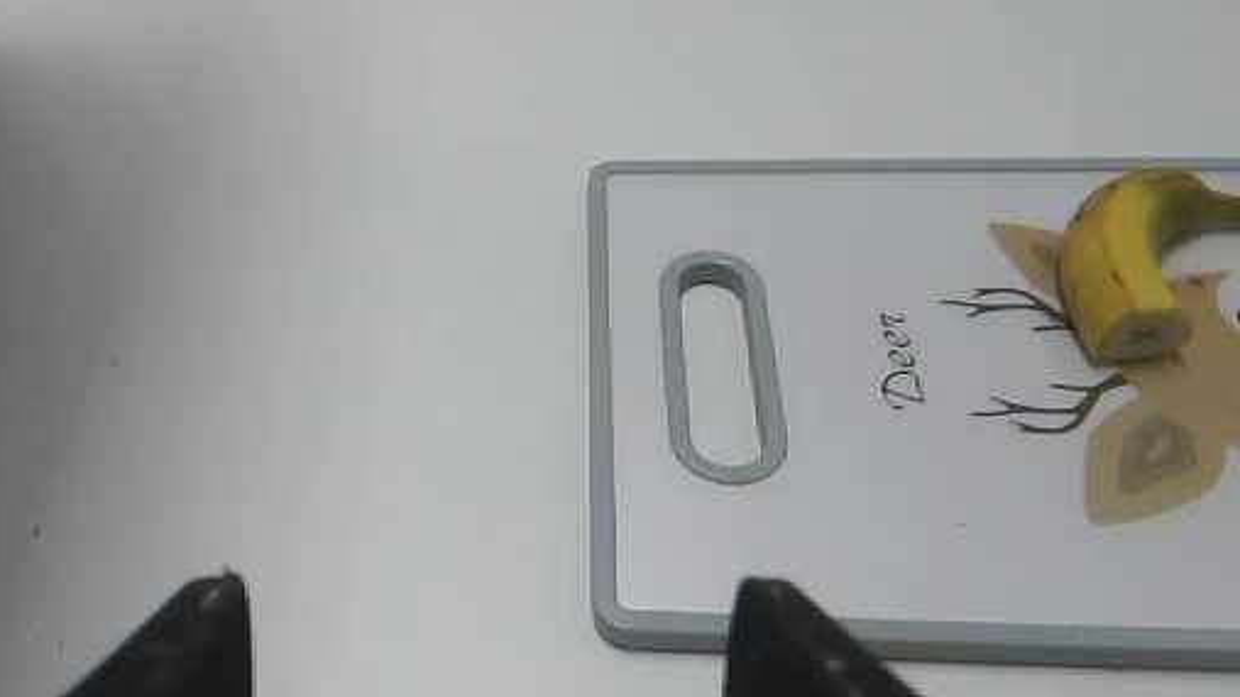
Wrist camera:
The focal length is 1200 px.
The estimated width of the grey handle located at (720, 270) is 0.039 m.
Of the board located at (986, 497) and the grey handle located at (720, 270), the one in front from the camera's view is the board.
